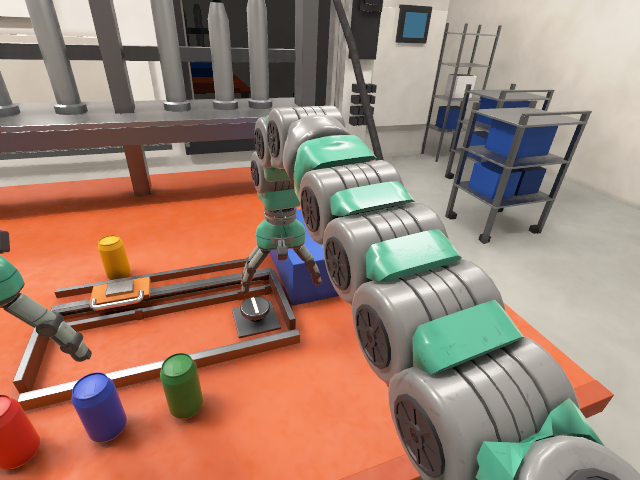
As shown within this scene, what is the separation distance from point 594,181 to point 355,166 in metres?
4.49

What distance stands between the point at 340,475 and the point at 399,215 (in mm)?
483

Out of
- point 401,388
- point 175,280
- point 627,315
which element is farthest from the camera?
point 627,315

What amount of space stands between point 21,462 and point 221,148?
2.54 metres

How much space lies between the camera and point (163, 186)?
5.048 ft

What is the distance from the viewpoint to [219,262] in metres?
1.08

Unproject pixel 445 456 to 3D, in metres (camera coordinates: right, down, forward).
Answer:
(0.079, 0.137, 0.229)

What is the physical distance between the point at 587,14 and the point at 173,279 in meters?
4.70

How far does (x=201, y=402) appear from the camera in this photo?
669mm

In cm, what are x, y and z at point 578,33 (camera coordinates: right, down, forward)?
(266.8, -213.1, 374.6)

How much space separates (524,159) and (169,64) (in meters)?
2.43

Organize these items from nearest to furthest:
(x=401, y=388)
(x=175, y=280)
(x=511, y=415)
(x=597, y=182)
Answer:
1. (x=511, y=415)
2. (x=401, y=388)
3. (x=175, y=280)
4. (x=597, y=182)

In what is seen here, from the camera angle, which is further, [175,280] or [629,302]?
[629,302]

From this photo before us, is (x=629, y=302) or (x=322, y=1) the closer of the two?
(x=629, y=302)

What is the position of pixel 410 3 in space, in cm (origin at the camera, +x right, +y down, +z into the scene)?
(91.7, -239.6, 367.7)

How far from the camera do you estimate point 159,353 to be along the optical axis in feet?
2.58

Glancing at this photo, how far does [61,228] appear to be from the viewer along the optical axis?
3.971 feet

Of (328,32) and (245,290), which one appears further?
(328,32)

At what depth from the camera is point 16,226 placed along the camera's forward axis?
120.9cm

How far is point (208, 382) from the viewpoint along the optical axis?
730 millimetres

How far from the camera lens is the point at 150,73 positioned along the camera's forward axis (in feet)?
8.02

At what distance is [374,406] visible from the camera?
27.58 inches

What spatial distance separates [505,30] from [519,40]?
28.0 cm
